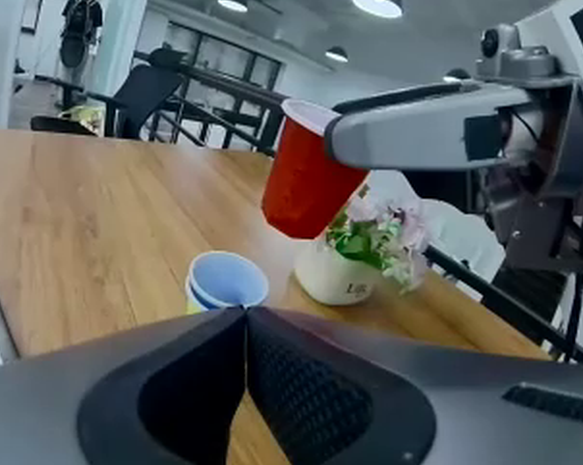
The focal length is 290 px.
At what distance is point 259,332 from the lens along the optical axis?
10.7cm

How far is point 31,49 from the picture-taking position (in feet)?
9.899

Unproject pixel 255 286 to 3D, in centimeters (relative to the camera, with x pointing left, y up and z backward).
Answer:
(3.4, -5.4, -29.0)

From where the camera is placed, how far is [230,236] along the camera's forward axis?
19.55 inches

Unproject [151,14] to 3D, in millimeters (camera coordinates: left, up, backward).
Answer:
(2429, 3863, -3866)

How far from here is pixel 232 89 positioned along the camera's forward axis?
1.330 meters

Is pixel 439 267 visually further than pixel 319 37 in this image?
No

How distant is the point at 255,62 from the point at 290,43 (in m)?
0.825

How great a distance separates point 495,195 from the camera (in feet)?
0.517

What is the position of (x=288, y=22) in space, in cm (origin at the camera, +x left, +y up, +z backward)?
(-7.3, 407.2, -478.0)

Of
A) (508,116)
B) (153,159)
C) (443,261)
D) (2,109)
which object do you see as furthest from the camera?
(2,109)

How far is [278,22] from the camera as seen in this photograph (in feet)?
15.520

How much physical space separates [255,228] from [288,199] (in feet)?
1.241

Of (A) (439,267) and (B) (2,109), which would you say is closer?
(A) (439,267)

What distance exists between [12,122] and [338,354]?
3607mm

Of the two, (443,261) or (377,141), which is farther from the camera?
(443,261)

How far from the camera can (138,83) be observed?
1.575 metres

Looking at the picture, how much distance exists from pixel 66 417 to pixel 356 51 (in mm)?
6336

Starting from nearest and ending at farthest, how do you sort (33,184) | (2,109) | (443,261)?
(33,184)
(443,261)
(2,109)

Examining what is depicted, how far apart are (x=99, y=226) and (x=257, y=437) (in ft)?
1.103

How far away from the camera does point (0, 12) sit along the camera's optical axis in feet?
3.837

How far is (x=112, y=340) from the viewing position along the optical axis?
7.4 cm

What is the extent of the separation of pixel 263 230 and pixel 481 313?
49.0 centimetres
